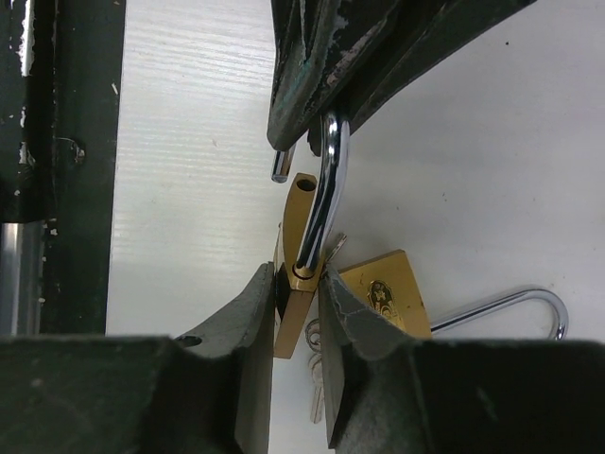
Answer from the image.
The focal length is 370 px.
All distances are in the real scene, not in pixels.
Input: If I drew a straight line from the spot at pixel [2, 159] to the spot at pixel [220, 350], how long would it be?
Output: 197 mm
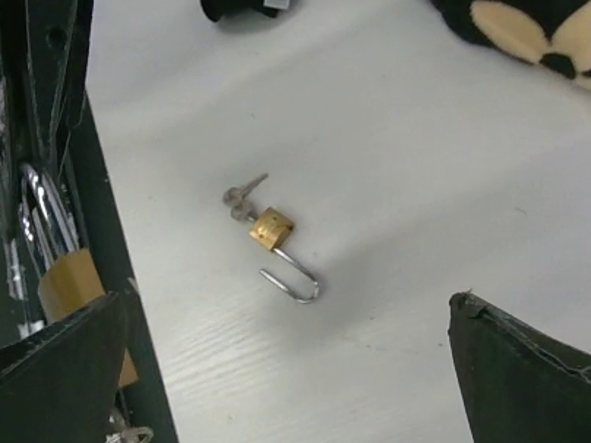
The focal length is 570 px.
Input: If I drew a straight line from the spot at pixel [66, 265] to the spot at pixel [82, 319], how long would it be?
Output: 82 mm
